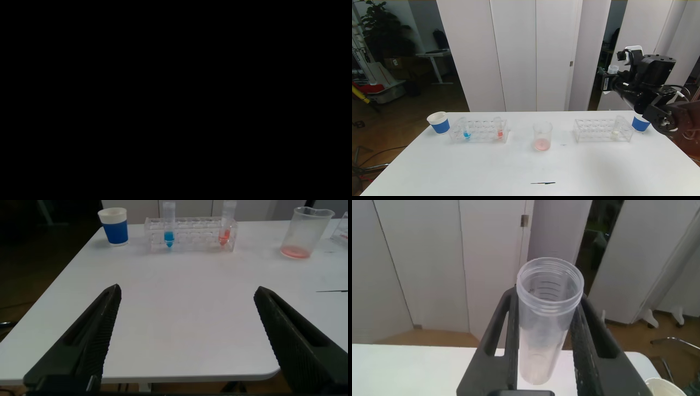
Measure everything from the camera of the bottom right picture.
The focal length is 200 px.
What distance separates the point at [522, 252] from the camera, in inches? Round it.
The depth is 32 in.
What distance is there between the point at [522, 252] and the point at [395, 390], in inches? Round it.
They're about 25 in apart.
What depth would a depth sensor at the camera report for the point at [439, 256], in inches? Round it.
42 in or so.
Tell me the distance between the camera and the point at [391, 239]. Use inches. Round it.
I'd say 40 in.
